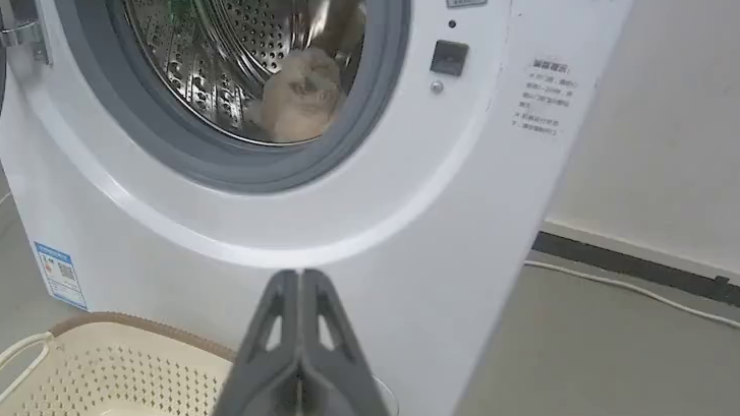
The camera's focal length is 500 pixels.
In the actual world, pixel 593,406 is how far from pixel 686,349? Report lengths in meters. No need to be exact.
0.24

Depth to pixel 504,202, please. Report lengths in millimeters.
399

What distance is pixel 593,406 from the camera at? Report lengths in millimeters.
744

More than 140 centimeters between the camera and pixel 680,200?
no

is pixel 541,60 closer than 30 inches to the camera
yes

